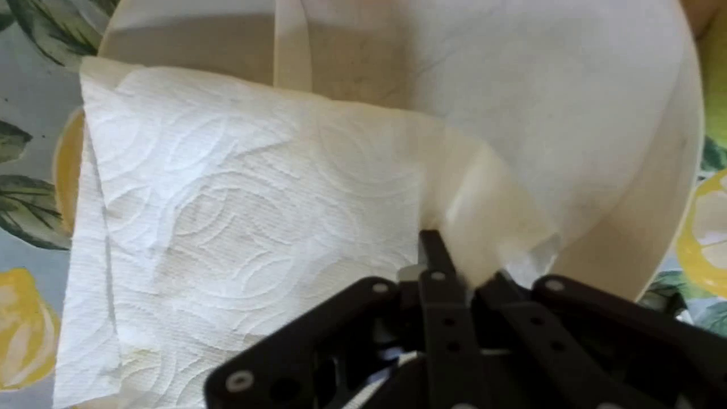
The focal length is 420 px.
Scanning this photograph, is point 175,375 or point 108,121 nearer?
point 108,121

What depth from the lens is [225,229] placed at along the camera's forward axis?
0.516 feet

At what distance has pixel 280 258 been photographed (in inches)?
6.36

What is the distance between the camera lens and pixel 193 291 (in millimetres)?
164

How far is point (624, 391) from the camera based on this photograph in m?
0.07

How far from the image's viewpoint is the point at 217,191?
0.505 ft

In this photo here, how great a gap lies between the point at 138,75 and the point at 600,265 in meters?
0.20

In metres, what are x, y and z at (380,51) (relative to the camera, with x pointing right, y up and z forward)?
(0.005, 0.059, 0.157)

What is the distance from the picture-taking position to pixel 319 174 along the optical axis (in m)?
0.15

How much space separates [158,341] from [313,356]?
0.348ft

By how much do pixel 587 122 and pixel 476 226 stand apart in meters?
0.07

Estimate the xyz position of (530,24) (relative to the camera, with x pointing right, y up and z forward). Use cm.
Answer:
(6.1, 6.9, 15.5)

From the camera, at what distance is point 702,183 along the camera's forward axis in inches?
7.27

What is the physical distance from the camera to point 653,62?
159 millimetres

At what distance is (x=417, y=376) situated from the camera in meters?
0.09

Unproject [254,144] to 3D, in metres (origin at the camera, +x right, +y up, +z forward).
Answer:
(-0.040, 0.023, 0.149)

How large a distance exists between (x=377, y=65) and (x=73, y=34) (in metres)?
0.11

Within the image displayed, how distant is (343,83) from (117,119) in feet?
0.27

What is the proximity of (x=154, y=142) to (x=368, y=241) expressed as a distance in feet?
0.28

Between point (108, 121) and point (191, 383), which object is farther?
point (191, 383)
